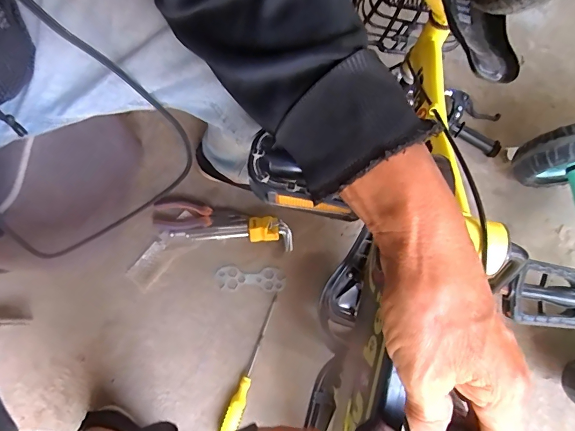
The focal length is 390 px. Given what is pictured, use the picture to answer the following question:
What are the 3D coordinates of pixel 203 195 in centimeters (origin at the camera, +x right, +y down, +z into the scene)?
(-15.9, -3.8, 74.4)

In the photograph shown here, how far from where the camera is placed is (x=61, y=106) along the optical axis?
0.37 metres

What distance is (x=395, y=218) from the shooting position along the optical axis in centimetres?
19.2

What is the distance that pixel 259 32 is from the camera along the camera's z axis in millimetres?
218

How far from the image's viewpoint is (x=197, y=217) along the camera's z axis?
0.73 meters

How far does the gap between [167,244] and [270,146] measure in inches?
19.95

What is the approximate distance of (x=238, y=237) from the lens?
0.72 meters

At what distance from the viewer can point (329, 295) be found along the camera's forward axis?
0.65m

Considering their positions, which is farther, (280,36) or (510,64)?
(510,64)

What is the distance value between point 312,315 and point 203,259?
220 mm

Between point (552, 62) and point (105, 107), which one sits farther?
point (552, 62)

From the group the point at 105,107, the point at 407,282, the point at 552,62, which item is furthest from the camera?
the point at 552,62

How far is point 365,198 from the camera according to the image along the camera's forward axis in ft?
0.69

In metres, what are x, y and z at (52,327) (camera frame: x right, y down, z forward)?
(-0.417, 0.200, 0.706)

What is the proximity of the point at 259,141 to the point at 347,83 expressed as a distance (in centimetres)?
8.9

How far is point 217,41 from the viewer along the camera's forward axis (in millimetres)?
240

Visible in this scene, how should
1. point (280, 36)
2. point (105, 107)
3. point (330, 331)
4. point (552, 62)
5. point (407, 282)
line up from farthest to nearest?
point (552, 62) → point (330, 331) → point (105, 107) → point (280, 36) → point (407, 282)

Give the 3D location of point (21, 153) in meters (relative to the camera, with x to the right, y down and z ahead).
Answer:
(-0.288, -0.068, 0.431)

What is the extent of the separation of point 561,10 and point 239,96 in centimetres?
90.1

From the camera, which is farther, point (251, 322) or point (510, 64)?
point (251, 322)

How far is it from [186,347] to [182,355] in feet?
0.04

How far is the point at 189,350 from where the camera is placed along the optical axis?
2.213 feet

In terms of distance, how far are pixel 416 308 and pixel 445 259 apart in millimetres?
26
